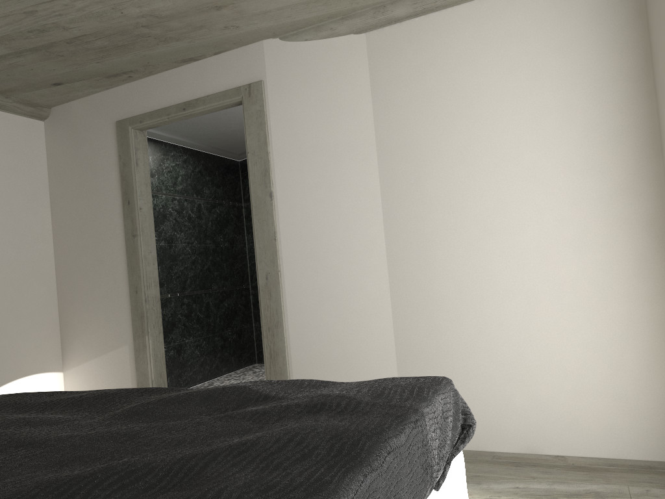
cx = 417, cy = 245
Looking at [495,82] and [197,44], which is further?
[197,44]

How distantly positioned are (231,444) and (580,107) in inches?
102

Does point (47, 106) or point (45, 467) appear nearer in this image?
point (45, 467)

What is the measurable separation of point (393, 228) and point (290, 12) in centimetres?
149

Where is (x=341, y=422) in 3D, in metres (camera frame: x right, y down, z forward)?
(-0.19, 0.44, 1.40)

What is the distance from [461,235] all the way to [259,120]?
1642mm

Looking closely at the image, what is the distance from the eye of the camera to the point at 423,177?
3.55 meters

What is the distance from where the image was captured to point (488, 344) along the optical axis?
11.1 feet

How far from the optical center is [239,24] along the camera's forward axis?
3632 millimetres

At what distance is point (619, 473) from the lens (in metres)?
2.88

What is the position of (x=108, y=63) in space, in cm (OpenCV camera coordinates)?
(-221, -130, 406)

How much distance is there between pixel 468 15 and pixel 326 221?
1570mm

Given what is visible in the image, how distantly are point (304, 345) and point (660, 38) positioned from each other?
2768mm

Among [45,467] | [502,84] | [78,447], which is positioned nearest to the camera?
[45,467]

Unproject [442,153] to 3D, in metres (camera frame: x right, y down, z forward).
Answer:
(0.15, -0.56, 3.49)

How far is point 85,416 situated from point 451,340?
2102 millimetres

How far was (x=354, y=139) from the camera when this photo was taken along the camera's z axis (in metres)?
3.73

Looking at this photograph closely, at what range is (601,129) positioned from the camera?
10.2ft

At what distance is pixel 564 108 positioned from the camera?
10.4 feet

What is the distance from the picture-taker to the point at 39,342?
4678mm

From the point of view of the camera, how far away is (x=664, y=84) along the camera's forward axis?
2732mm

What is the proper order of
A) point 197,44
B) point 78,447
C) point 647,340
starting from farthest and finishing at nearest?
point 197,44, point 647,340, point 78,447
